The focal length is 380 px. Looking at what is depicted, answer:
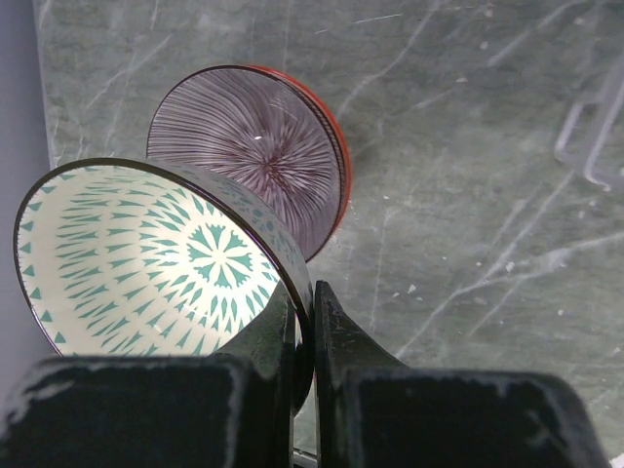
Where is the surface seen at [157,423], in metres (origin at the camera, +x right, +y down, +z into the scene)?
(-0.014, 0.017, 0.034)

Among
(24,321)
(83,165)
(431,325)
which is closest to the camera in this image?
(83,165)

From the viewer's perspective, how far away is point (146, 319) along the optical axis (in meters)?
0.168

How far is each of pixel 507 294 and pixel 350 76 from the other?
183mm

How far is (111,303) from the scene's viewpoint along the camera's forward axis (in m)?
0.162

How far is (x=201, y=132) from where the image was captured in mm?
227

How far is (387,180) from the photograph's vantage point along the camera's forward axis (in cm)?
25.6

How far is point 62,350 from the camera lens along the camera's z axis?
0.491 ft

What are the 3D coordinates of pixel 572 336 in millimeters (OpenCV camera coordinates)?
(184, 70, 265)

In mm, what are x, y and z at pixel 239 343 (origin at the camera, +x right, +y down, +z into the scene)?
(-16, 25, 87)

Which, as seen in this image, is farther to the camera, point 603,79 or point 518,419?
point 603,79

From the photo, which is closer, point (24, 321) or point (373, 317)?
point (373, 317)

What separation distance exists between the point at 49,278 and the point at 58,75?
0.217 meters

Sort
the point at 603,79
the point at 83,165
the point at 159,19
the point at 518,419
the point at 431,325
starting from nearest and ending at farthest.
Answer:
the point at 518,419, the point at 83,165, the point at 603,79, the point at 159,19, the point at 431,325

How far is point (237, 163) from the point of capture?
245mm

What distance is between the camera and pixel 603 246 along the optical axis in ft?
0.781

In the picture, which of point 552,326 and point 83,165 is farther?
point 552,326

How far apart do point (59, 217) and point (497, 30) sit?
0.769 feet

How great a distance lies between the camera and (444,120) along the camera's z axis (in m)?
0.234

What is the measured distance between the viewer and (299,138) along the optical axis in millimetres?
225

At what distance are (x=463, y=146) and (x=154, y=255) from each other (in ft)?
0.621

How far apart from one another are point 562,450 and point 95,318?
169 mm

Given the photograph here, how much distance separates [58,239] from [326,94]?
0.568ft
